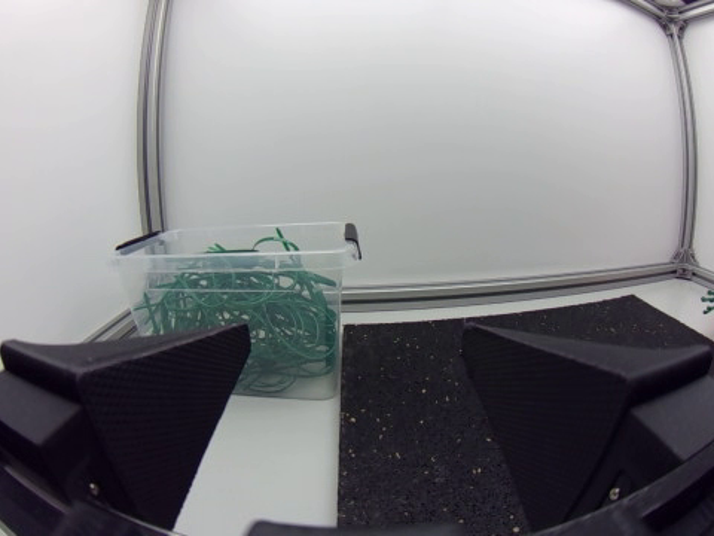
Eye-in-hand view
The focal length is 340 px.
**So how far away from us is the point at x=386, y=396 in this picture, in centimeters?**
34.7 cm or so.

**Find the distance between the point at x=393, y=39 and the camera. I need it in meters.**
That's 0.515 m.

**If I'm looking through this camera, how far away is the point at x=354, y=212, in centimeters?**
Approximately 60.8 cm.

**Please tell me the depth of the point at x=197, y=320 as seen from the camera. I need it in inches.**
I'd say 12.8 in.

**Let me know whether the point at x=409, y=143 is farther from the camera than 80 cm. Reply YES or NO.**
NO

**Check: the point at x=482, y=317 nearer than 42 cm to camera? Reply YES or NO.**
NO

